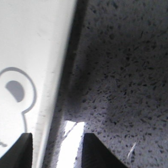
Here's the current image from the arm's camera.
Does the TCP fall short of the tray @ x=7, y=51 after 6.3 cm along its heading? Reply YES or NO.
NO
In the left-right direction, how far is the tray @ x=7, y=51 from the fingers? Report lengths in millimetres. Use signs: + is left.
35
